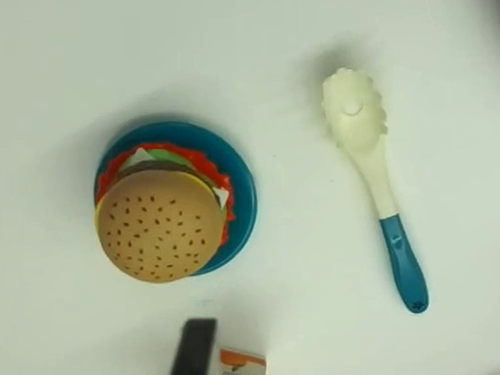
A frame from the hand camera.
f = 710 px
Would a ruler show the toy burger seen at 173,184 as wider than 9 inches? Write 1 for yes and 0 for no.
0

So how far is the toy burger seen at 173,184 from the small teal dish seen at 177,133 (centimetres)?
around 5.1 centimetres

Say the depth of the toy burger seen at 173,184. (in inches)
around 14.8 inches

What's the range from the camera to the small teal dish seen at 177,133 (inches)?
around 16.3 inches

